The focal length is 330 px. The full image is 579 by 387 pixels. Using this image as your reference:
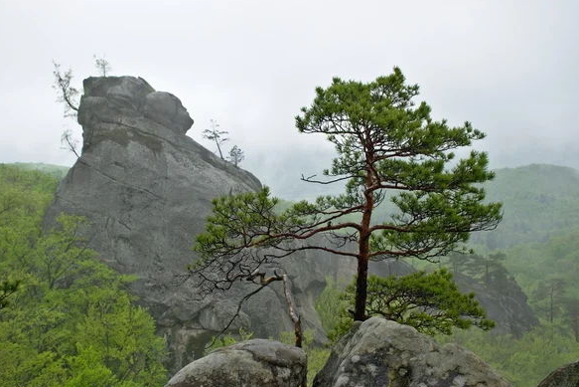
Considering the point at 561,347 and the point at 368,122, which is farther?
the point at 561,347

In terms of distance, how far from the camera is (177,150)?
142ft

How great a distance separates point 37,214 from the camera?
116 feet

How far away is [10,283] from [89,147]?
32.3 m

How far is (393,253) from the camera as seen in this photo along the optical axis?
33.5ft

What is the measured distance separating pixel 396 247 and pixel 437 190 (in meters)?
2.47

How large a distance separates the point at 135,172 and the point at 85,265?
13822 millimetres

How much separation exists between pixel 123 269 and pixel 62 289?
214 inches

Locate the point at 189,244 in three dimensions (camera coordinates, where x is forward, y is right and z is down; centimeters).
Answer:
(3663, -1106, 558)

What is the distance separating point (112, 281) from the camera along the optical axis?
32.0 metres

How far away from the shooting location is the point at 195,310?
3327 centimetres

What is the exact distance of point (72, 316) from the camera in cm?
2824

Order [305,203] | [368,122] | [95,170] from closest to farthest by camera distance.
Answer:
[368,122] < [305,203] < [95,170]

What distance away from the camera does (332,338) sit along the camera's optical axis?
1218cm

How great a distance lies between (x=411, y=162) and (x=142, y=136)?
3965 cm

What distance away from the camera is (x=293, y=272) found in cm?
4243

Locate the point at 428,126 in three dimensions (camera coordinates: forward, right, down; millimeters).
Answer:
(8573, 3576, -1712)

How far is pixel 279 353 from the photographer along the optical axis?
6.69 meters

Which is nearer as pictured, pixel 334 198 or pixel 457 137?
pixel 457 137

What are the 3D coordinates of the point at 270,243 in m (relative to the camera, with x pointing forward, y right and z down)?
(10.39, -0.59, 1.55)

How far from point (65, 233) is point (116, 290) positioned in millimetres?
7229

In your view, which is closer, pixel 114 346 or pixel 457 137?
pixel 457 137

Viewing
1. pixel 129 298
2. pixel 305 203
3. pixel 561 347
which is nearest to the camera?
pixel 305 203
